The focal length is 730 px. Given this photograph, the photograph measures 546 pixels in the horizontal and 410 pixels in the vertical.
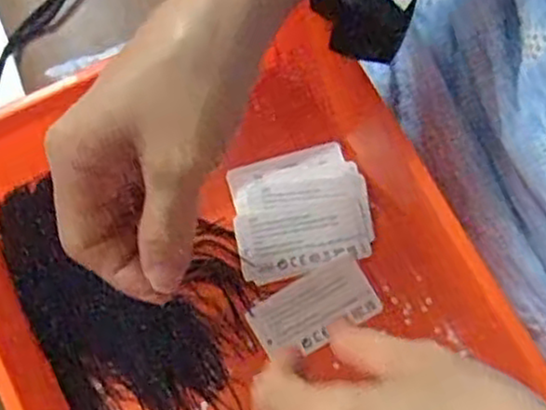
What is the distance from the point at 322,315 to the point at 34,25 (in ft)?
1.03

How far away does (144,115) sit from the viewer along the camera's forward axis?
264mm

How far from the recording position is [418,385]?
0.845 ft

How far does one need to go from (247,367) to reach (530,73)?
0.20m

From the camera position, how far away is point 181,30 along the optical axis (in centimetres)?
26.5

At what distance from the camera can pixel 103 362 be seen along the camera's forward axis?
0.37m

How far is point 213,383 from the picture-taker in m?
0.38

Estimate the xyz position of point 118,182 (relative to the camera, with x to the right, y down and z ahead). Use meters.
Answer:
(-0.059, -0.009, 0.279)

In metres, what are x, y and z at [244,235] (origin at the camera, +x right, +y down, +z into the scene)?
(-0.015, 0.016, 0.383)

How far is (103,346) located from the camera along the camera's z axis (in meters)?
0.37

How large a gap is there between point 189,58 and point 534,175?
0.601 feet

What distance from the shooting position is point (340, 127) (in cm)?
39.8

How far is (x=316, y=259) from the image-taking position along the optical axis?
386mm

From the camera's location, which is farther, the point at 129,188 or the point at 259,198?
the point at 259,198

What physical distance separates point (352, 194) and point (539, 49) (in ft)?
0.38

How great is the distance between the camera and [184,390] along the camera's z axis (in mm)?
374

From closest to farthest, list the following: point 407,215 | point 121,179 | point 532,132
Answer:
point 121,179
point 532,132
point 407,215

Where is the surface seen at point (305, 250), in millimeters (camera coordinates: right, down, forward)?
(17, 24, 386)

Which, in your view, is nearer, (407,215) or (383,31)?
(383,31)

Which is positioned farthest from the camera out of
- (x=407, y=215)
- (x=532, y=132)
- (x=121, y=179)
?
(x=407, y=215)

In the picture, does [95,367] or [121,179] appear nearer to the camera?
[121,179]

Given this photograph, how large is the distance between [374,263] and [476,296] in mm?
56

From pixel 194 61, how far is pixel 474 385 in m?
0.15
